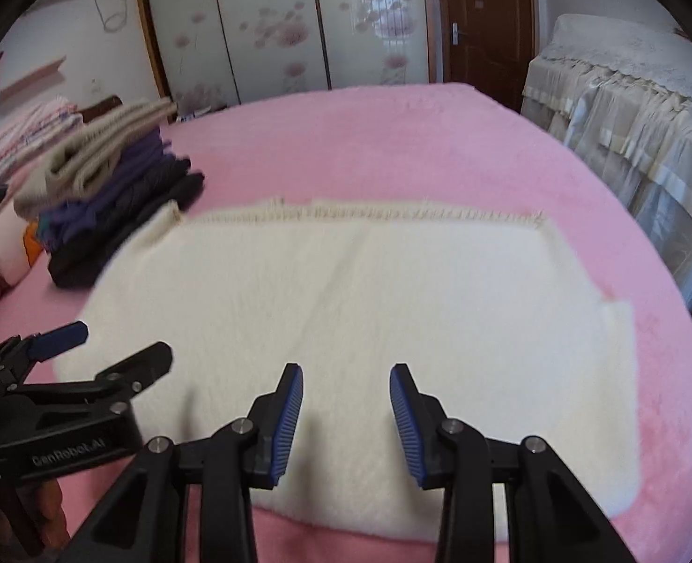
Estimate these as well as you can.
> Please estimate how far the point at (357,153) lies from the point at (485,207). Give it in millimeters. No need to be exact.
262 millimetres
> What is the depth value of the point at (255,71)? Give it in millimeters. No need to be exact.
1604 millimetres
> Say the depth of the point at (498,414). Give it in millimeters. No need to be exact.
158 millimetres
